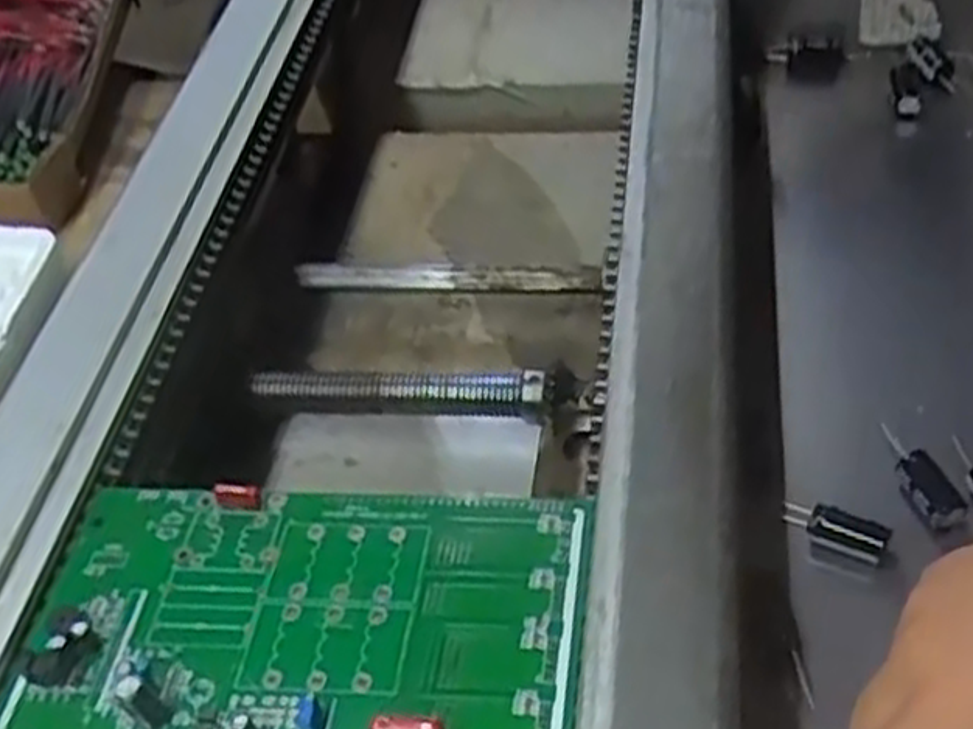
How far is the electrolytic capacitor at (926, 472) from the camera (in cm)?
46.1
